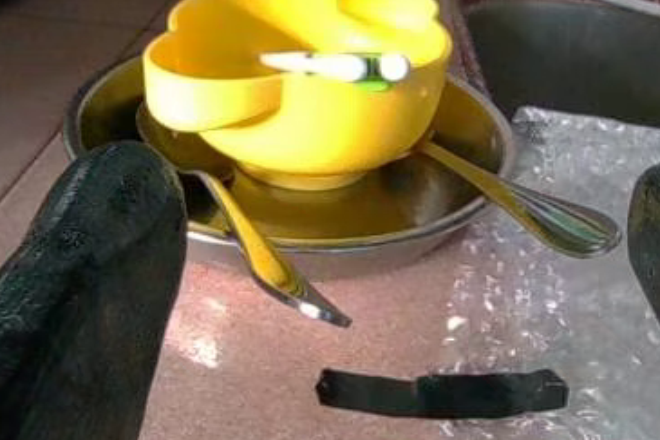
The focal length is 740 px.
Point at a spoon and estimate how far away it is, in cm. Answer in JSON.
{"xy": [272, 263], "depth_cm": 18.9}
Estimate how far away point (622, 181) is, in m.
0.246
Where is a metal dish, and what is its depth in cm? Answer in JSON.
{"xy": [400, 214], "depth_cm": 25.3}
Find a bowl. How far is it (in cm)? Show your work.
Position in the image: (297, 129)
Edge pixels: (145, 86), (442, 86)
Size in the image = 442 - 145 = 297 px
Physical size ≈ 9.9 cm
Depth = focal length × physical size / size in the image = 740 × 9.9 / 297 = 24.7 cm
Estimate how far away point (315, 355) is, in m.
0.207
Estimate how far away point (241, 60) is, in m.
0.302
